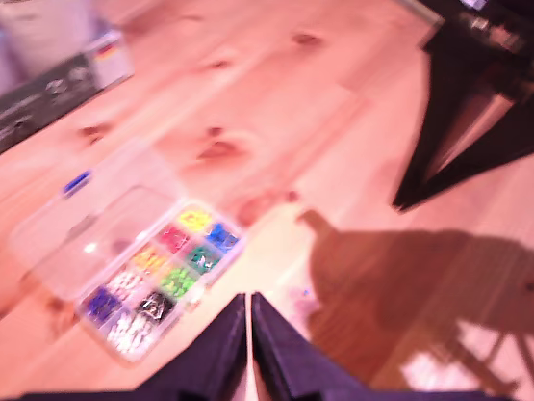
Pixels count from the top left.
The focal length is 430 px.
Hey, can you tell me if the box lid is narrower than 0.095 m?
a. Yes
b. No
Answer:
a. Yes
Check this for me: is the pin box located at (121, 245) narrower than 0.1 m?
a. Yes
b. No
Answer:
b. No
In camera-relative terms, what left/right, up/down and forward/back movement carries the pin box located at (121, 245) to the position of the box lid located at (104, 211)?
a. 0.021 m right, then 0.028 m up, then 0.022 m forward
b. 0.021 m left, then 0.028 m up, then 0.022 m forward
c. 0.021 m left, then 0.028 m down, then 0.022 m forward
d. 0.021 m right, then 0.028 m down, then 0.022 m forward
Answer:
b. 0.021 m left, then 0.028 m up, then 0.022 m forward
